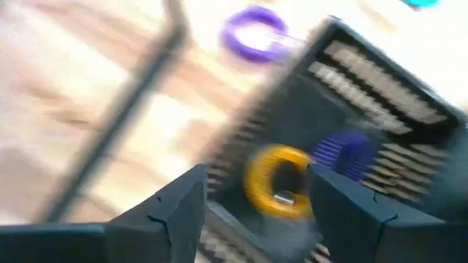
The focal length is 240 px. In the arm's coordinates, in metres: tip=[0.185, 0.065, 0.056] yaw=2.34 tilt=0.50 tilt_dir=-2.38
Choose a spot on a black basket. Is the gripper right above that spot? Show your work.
Black basket: pixel (366, 139)
Going straight down, the gripper lands at: (252, 168)
Offset right in the picture ≈ 0.090 m
Offset up in the picture ≈ 0.023 m
Picture right, in the arm's axes = (cos(yaw), sin(yaw)) = (cos(2.34), sin(2.34)) = (-0.696, 0.718)
Picture up, in the arm's axes = (-sin(yaw), cos(yaw)) = (-0.718, -0.696)
Move = offset right * picture right + offset up * picture up = 0.090 * (-0.696, 0.718) + 0.023 * (-0.718, -0.696) = (-0.079, 0.049) m
New position = tip + move = (0.185, 0.065) + (-0.079, 0.049) = (0.106, 0.114) m
Distance to move = sqrt((-0.079)^2 + 0.049^2) = 0.093 m
Lined up (within 0.02 m)? 0.093 >= 0.02, so no
